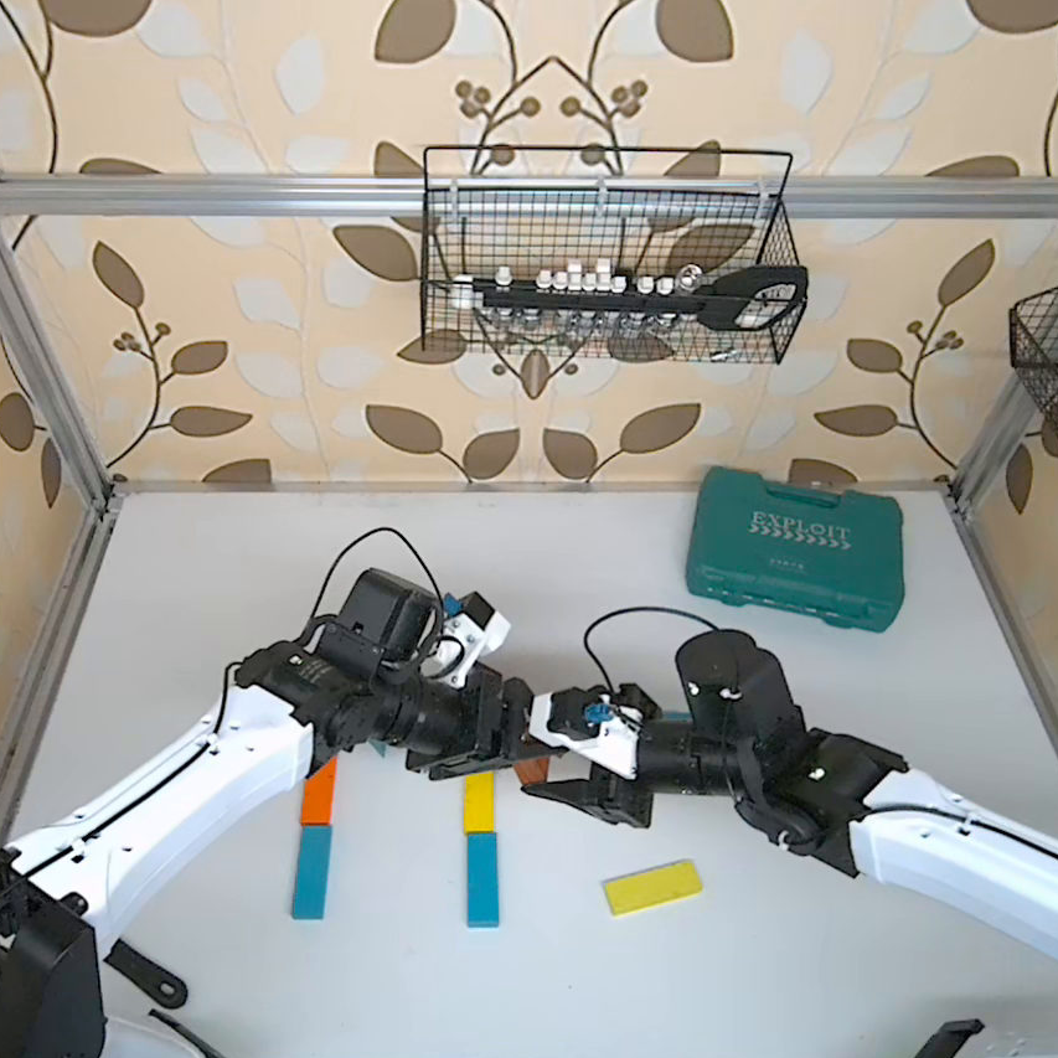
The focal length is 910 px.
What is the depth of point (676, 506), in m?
1.21
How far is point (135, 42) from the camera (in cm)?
84.1
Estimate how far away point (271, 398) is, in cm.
115.4
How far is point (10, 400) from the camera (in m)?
1.07
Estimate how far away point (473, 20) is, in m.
0.82
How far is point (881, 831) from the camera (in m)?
0.55
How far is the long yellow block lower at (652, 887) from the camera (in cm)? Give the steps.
Real size ≈ 9.6 cm
Endpoints: (604, 900), (699, 874)
Apparent size = √((699 - 604)² + (900 - 874)²) = 98 px
Depth = focal length · real size / apparent size = 910 · 9.6 / 98 = 89.1 cm
